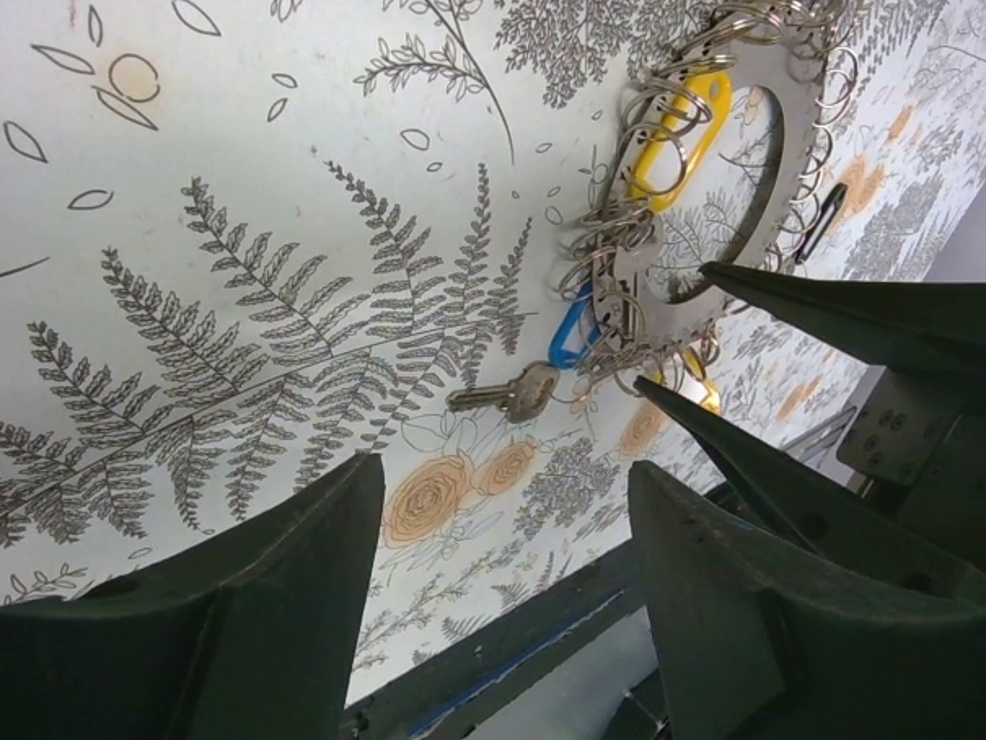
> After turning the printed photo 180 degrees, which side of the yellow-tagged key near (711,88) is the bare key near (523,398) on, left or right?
right
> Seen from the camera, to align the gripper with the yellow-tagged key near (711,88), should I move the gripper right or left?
right
